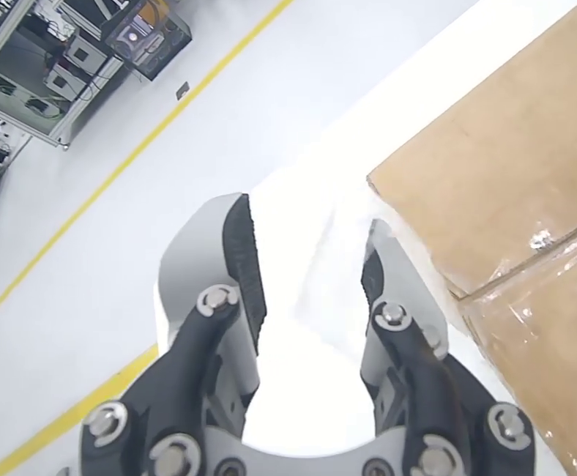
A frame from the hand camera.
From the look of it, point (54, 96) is 303.5 cm from the camera.
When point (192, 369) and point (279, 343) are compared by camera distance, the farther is point (279, 343).
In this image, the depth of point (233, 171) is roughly 167.1 cm.
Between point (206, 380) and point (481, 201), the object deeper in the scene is point (481, 201).
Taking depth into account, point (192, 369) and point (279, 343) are 40.4 cm apart.
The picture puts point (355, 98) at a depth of 137.3 cm.
